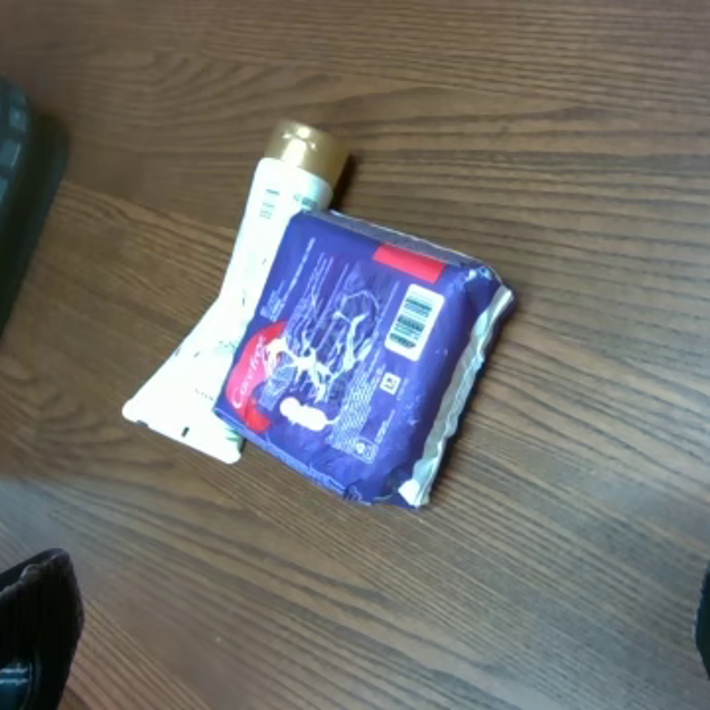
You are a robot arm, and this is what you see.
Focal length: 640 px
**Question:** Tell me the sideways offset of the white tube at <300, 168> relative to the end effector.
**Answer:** 5 cm left

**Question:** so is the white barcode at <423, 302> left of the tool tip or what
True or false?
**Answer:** false

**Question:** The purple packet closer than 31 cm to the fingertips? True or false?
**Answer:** true

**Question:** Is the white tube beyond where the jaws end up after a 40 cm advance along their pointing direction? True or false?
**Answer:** false

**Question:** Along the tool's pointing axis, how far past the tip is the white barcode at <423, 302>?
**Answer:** about 21 cm

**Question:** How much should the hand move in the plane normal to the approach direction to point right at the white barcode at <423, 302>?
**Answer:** 2 cm right, 3 cm down

